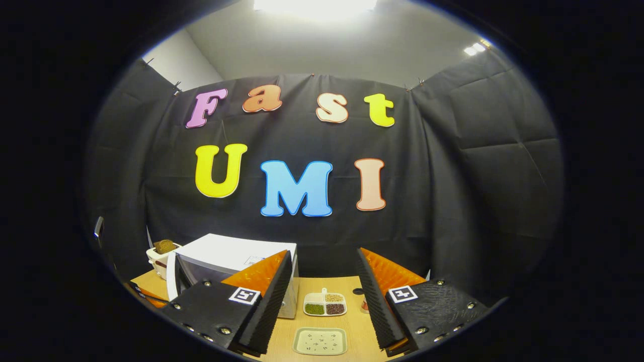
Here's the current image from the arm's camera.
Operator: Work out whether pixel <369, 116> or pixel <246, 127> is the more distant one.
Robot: pixel <369, 116>
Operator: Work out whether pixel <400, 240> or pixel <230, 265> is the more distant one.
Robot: pixel <400, 240>
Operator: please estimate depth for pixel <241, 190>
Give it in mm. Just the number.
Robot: 712
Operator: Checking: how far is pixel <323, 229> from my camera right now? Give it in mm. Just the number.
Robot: 751
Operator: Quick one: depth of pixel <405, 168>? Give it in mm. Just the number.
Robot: 806
